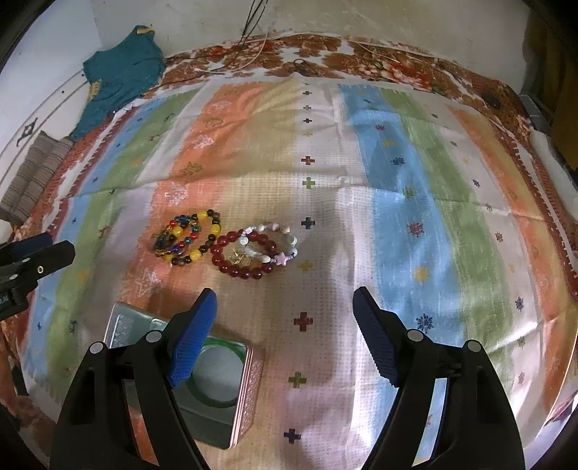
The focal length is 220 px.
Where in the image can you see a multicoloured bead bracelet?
(187, 240)

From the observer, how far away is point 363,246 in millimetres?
240

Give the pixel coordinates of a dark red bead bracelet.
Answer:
(246,272)

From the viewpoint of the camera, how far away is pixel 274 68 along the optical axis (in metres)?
0.53

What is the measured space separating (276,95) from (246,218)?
0.33 meters

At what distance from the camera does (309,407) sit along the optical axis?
15.2cm

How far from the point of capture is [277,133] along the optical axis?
34.9cm

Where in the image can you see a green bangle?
[231, 347]

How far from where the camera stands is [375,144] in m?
0.33

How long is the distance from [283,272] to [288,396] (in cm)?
12.7

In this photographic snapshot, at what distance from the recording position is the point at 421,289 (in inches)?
8.44

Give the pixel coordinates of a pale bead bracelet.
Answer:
(285,246)

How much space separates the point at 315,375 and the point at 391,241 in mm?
169

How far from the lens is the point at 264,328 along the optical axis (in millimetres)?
206

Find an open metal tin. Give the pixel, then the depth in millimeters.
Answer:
(249, 391), 133 millimeters

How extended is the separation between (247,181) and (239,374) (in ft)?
0.75

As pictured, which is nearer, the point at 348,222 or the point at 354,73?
the point at 348,222

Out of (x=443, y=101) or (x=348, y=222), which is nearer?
(x=348, y=222)

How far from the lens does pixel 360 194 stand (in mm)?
266

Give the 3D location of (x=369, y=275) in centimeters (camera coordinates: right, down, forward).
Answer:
(8.6, 4.2, 22.4)

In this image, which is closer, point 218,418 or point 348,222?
point 218,418

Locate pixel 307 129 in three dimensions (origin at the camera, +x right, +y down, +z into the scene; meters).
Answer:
(0.033, -0.184, 0.352)
